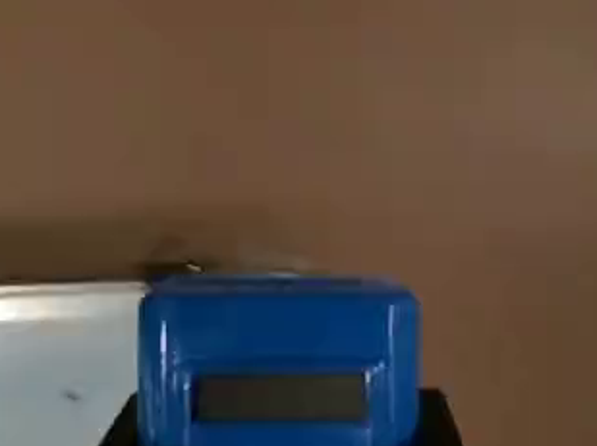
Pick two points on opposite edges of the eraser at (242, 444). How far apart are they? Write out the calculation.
Physical span ≈ 4.7 cm
Edge pixels: (140, 444), (410, 444)
Apparent span = 410 − 140 = 270 px
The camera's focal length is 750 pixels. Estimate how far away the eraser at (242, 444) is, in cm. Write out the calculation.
Distance from the camera = focal length × physical span / apparent span = 750 × 4.7 / 270 = 13.1 cm
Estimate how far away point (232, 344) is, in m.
0.132
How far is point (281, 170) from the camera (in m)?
0.323
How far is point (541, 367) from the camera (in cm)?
32.7
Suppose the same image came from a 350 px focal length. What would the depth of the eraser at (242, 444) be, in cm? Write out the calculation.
Distance from the camera = focal length × physical span / apparent span = 350 × 4.7 / 270 = 6.1 cm
